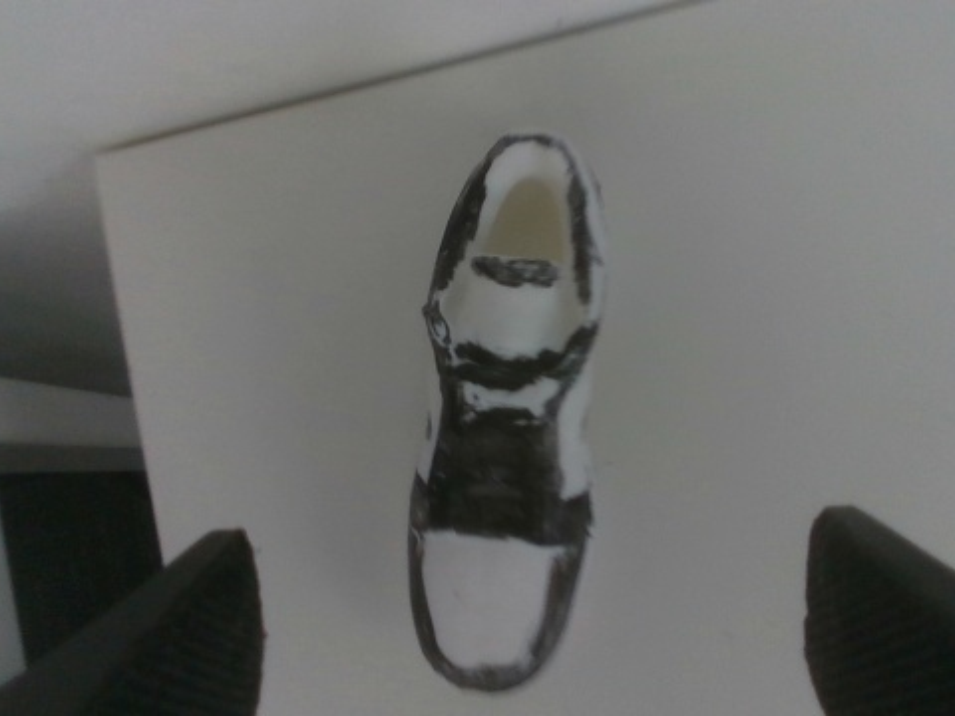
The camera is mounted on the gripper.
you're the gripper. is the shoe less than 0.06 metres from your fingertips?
Nope.
